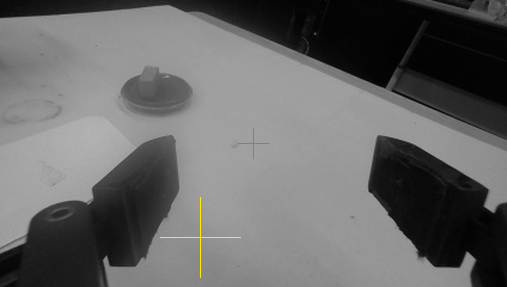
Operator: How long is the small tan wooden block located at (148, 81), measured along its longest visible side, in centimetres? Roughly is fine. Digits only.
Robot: 4
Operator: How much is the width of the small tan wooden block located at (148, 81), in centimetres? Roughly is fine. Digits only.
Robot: 2
